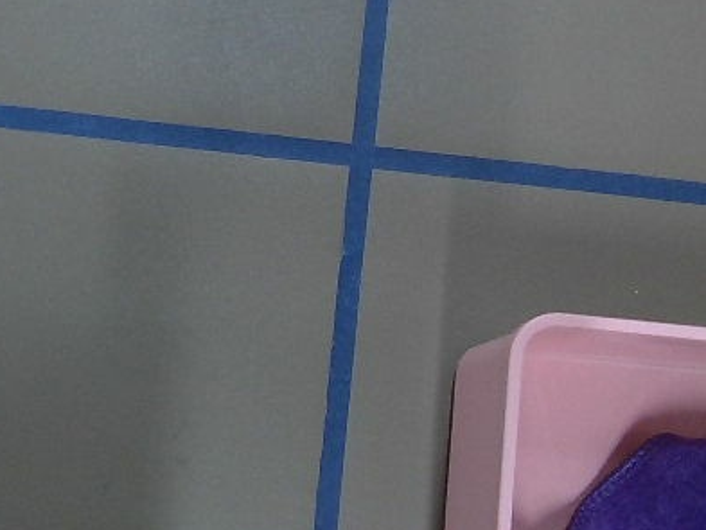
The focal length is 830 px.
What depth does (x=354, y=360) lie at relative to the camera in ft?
1.18

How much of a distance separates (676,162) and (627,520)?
159 millimetres

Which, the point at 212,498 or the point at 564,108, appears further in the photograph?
the point at 564,108

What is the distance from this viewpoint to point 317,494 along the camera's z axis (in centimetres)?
35.1

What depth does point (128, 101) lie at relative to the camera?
357 millimetres

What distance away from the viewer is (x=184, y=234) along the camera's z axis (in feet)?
1.16

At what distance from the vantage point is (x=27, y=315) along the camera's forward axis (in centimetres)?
34.3

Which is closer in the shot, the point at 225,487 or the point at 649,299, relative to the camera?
the point at 225,487

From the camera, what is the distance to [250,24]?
36.7cm

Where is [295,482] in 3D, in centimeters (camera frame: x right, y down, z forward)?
(-2.4, 9.3, 35.0)

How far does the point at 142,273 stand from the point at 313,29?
0.430 ft

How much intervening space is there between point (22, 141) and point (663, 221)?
28.4 centimetres

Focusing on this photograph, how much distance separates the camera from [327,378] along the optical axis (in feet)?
1.17

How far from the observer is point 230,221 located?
14.08 inches

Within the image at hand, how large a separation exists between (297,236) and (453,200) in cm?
7.1

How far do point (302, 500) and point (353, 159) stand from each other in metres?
0.15

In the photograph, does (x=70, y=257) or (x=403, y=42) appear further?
(x=403, y=42)

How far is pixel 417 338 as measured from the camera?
0.36m

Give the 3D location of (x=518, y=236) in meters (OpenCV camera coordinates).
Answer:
(0.072, -0.013, 0.373)

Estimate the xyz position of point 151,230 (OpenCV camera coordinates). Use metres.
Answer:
(-0.087, -0.015, 0.353)

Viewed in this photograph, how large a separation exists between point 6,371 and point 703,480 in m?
0.29
